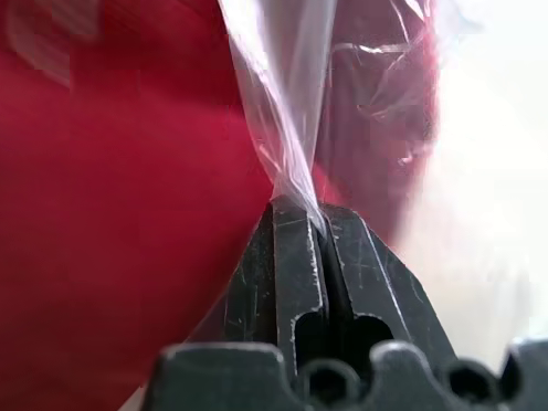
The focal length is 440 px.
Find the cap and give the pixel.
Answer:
(71, 261)

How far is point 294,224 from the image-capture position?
77mm

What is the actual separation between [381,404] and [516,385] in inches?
0.66

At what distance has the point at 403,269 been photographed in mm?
71

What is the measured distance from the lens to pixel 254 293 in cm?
6.5

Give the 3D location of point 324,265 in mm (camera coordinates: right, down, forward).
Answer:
(8, 10, 74)

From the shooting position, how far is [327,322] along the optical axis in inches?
2.53

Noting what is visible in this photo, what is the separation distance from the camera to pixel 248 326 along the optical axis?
0.061 m

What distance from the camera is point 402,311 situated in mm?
63

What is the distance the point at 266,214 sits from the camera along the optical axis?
0.269ft

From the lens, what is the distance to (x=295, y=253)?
7.0 cm

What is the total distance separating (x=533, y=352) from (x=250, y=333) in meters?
0.036

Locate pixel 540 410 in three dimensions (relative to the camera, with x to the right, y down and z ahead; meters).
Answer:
(0.028, 0.022, 0.046)
